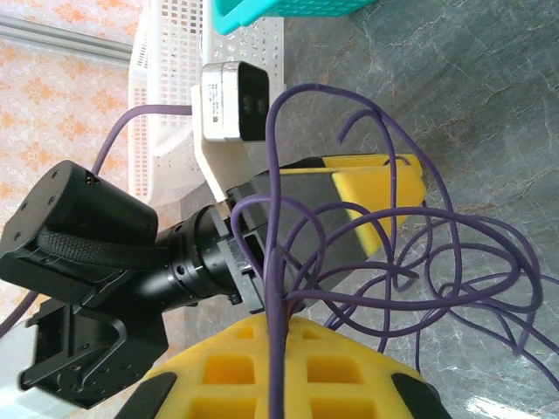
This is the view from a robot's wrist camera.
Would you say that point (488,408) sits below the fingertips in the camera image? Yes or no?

Yes.

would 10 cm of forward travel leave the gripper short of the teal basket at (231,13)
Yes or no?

yes

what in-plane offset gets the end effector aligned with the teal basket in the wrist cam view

Roughly 3.6 cm left and 9.0 cm up.

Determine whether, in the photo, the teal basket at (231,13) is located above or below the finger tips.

In the photo, the teal basket at (231,13) is above the finger tips.

